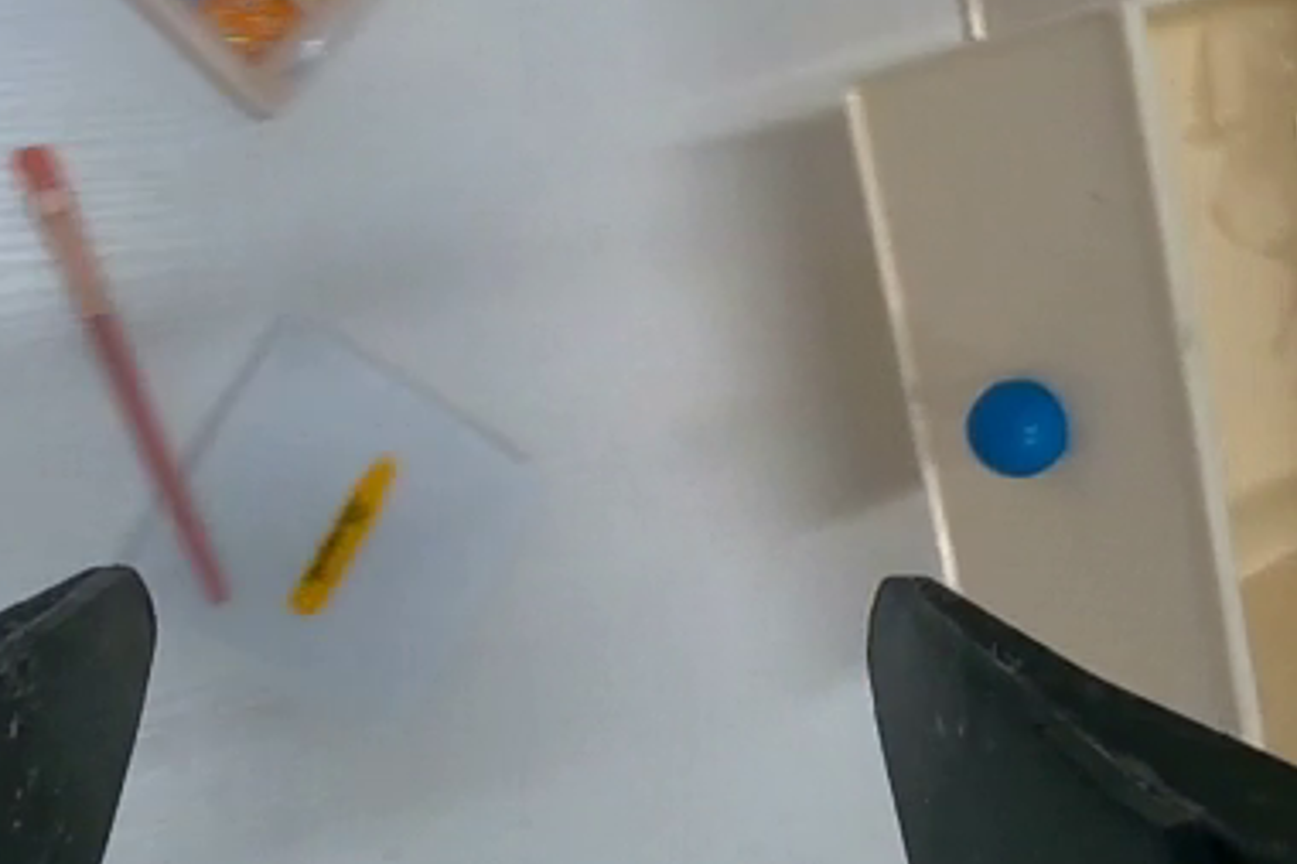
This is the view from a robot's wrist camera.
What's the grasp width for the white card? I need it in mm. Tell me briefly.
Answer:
Roughly 77 mm.
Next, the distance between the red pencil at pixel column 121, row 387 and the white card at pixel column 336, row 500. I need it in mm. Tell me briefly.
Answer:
Approximately 54 mm.
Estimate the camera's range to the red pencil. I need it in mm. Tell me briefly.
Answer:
I'd estimate 293 mm.
